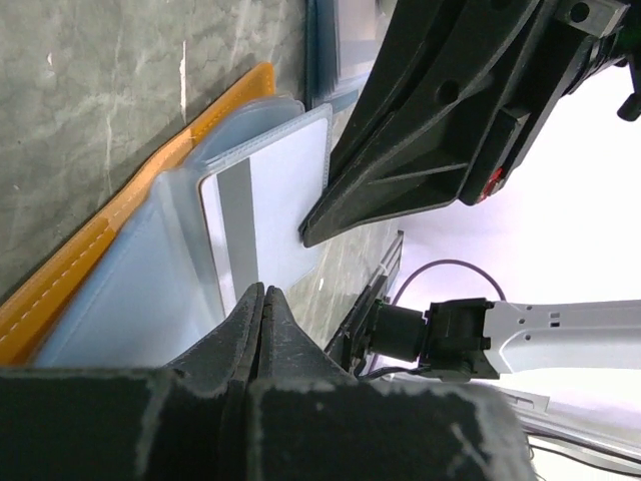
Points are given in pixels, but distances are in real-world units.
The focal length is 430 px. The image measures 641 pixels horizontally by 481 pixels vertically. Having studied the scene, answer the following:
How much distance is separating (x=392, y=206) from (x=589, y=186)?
2.005ft

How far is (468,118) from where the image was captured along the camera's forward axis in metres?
0.185

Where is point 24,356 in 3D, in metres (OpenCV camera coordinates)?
(-0.067, 0.026, 0.092)

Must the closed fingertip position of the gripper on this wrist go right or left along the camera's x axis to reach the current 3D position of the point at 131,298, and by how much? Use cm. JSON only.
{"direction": "left", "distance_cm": 3.6}

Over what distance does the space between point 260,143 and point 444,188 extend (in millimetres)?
106

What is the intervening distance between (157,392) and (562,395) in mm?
944

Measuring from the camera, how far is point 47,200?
0.094 meters

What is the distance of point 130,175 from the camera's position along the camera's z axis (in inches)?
4.66

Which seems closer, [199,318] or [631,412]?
[199,318]

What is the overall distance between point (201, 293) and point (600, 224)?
71.8cm

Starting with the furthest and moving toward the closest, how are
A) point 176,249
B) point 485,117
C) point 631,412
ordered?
point 631,412, point 485,117, point 176,249

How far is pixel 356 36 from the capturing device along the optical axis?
0.825 ft

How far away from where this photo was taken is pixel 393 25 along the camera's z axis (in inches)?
6.74

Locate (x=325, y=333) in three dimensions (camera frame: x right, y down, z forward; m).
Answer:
(0.003, 0.079, 0.368)

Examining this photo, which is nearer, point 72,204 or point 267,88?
point 72,204

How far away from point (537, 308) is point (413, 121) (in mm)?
353

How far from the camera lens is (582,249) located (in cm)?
71.2

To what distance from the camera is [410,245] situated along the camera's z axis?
806mm

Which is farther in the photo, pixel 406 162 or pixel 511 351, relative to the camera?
pixel 511 351

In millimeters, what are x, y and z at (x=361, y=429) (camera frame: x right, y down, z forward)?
(3, 14, 31)

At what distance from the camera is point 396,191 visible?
0.668 ft

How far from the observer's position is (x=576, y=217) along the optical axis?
703 mm

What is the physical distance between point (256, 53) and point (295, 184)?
0.193 ft

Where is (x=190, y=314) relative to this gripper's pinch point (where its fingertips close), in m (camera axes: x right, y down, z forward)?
(-0.028, 0.008, 0.003)

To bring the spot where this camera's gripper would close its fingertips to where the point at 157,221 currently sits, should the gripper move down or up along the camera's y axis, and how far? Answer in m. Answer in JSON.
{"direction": "up", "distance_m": 0.024}

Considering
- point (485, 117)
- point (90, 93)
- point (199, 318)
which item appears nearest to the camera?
point (90, 93)

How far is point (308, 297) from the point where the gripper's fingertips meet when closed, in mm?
160
